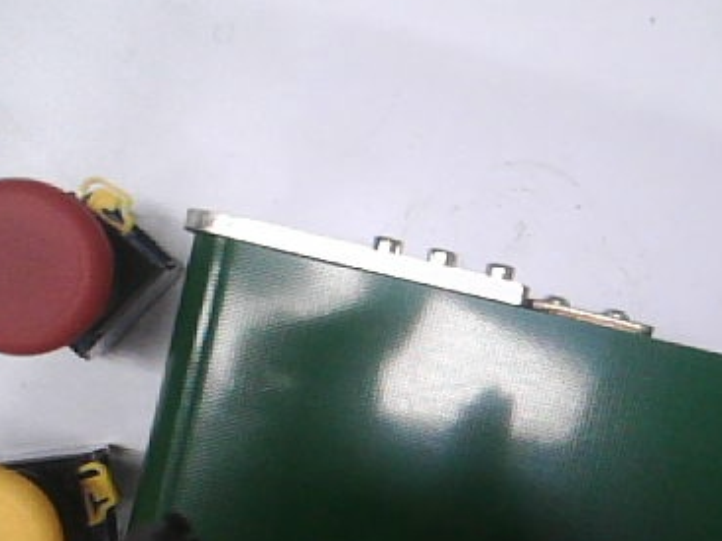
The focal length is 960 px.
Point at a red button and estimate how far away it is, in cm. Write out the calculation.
Position in the image: (20, 260)
Edge pixels: (19, 180), (19, 353)
Size in the image = 353 − 180 = 173 px
Physical size ≈ 3.7 cm
Depth = focal length × physical size / size in the image = 960 × 3.7 / 173 = 20.5 cm
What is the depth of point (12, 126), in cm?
27.6
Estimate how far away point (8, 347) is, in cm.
20.8
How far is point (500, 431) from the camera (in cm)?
22.9
